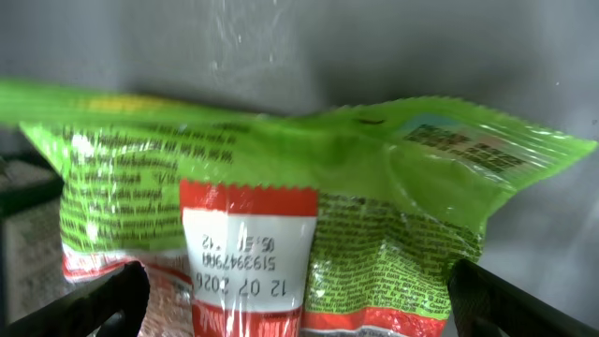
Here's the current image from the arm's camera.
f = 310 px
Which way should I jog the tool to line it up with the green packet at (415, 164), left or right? Right
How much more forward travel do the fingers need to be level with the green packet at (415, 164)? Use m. 0.012 metres
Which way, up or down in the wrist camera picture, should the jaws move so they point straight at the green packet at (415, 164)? Up
